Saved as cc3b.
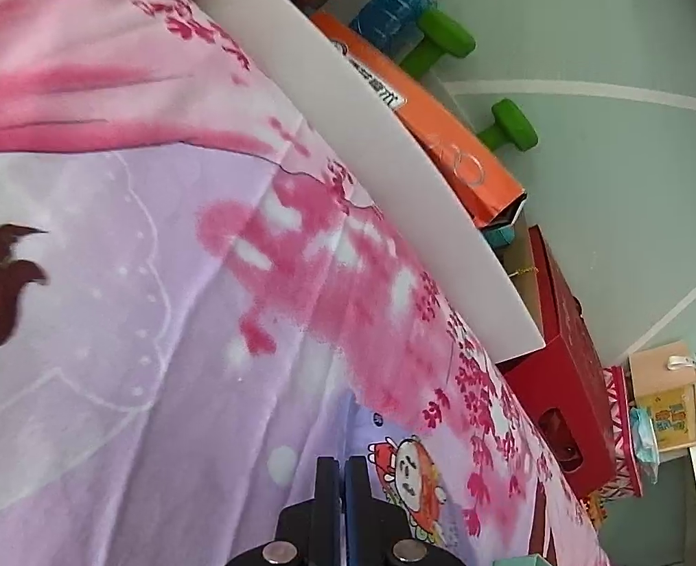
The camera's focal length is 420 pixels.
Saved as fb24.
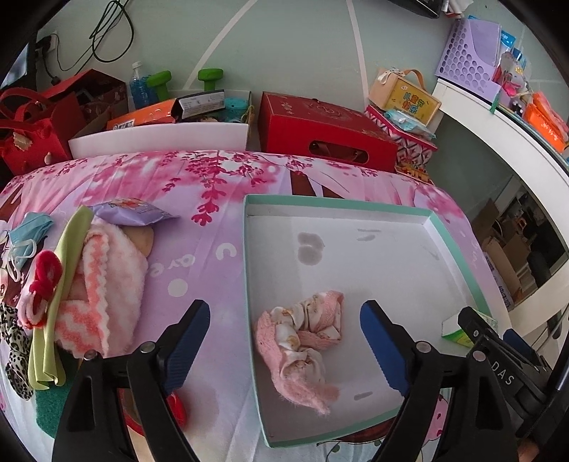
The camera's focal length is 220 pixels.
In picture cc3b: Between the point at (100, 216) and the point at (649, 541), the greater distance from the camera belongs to the point at (649, 541).
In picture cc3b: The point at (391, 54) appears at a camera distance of 48.2 centimeters.
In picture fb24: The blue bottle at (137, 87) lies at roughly 39.1 centimeters from the camera.
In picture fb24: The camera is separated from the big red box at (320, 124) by 41.0 centimeters.
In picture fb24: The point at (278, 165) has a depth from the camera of 33.4 centimeters.
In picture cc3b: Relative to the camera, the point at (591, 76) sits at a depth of 46.4 centimeters.
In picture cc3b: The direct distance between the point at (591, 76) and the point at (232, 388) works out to 59.8 centimeters.
